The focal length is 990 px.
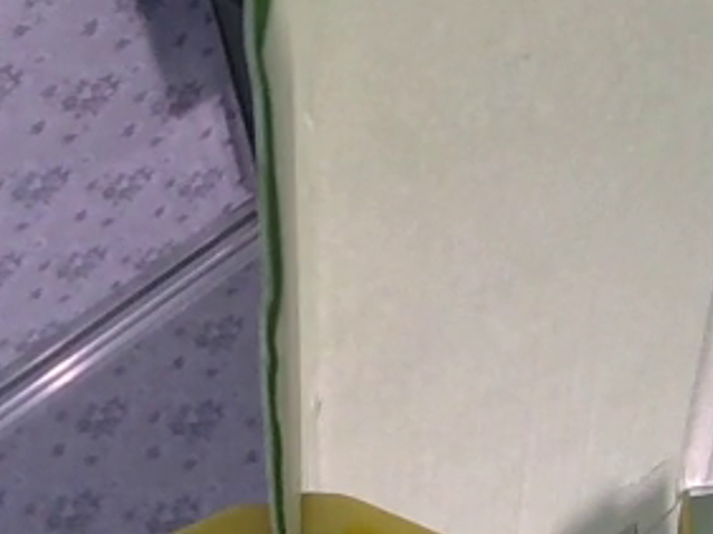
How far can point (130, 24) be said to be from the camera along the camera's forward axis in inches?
27.72

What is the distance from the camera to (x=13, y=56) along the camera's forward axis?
0.654 meters

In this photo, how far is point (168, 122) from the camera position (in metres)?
0.807

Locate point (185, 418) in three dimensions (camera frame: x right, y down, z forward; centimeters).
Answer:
(-15.3, 13.4, 88.4)

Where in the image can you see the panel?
(554, 82)

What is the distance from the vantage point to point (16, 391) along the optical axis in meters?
0.887

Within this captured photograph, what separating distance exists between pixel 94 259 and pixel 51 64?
0.230 m

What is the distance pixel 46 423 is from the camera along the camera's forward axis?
888 mm

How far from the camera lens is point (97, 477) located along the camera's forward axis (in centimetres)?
86.1

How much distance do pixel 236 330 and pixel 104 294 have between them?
0.127 meters

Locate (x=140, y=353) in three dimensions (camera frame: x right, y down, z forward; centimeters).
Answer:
(-20.3, 8.0, 92.2)

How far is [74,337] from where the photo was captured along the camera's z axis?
2.980ft

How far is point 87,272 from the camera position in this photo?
0.871 meters
